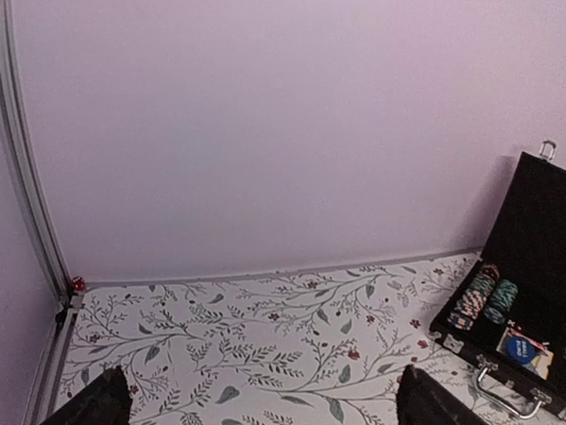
Input: Report the depth value at the spot at (x=213, y=176).
Output: 49.5 cm
Input: What depth does the camera see the spot at (x=121, y=286) at?
Output: 53.6 cm
Input: Find the distance between the spot at (x=285, y=333) and the camera.
Output: 48.6 cm
